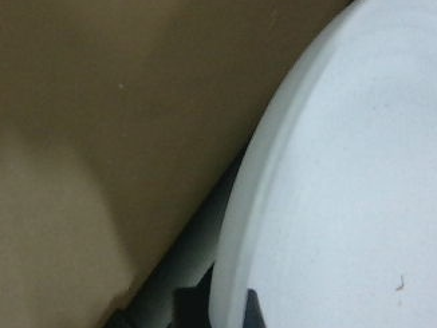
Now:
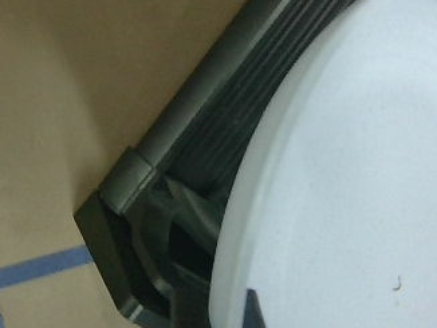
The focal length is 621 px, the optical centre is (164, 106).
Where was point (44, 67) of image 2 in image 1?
[13, 186]
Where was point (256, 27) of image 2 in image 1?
hidden
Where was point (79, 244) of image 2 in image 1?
out of view
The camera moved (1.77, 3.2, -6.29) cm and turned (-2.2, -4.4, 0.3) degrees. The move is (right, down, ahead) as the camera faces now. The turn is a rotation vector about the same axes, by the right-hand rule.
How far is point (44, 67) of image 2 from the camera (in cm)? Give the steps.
Match in image 1: (13, 186)
Lens distortion: small
Without the rotation = (13, 186) rotated by (2.2, 4.4, -0.3) degrees = (64, 161)
Parallax in y = 161 - 67 = 94 px
Pixels from centre = 161 - 106 = 55 px
Depth = (focal length · move down - pixels from centre · move ahead) / parallax = (621 · 3.2 - 55 · (-6.29)) / 94 = (1987.2 - (-345.95)) / 94 = 2333.15 / 94 = 24.8 cm
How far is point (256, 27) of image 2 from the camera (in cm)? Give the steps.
Match in image 1: hidden, so can't triangulate
Depth ≈ 25.7 cm
